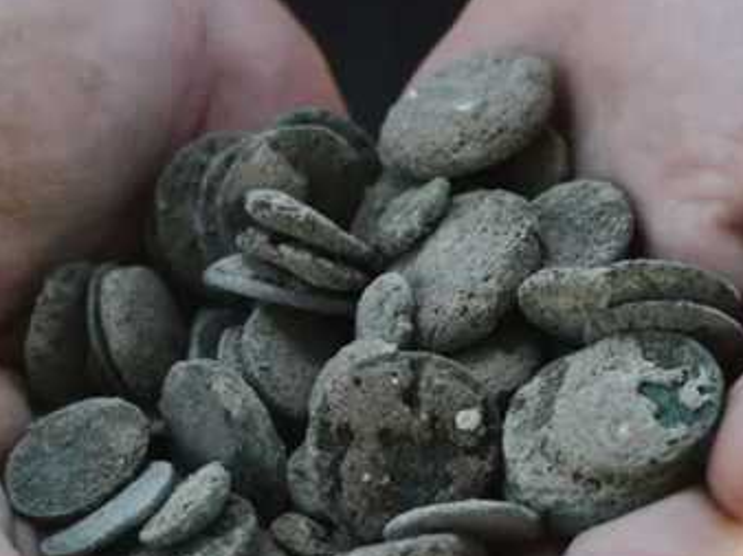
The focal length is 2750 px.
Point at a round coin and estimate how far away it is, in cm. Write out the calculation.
Position in the image: (612, 429)
Opposite edges: (506, 495), (715, 361)
Apparent size = √((715 − 506)² + (495 − 361)²) = 248 px
Actual size ≈ 2.9 cm
Distance = focal length × actual size / apparent size = 2750 × 2.9 / 248 = 32.2 cm
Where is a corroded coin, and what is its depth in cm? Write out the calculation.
Position in the image: (616, 288)
Opposite edges: (517, 299), (733, 284)
Apparent size = √((733 − 517)² + (299 − 284)²) = 217 px
Actual size ≈ 2.7 cm
Distance = focal length × actual size / apparent size = 2750 × 2.7 / 217 = 34.2 cm
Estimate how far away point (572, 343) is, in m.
0.35
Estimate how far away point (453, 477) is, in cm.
34.1
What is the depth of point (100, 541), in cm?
33.5
